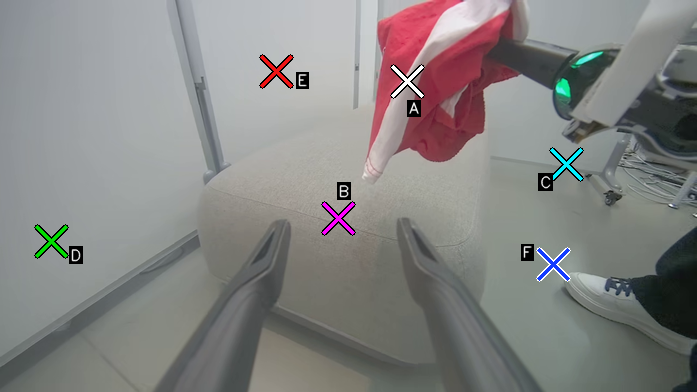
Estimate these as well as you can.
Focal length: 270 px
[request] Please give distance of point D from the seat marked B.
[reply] ~57.7 cm
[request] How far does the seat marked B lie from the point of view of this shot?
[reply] ~39.9 cm
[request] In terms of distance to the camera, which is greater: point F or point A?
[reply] point F
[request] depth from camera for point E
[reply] ~97.4 cm
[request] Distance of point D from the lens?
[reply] ~49.1 cm
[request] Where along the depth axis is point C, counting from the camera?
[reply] ~112.5 cm
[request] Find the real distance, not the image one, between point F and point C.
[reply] ~62.2 cm
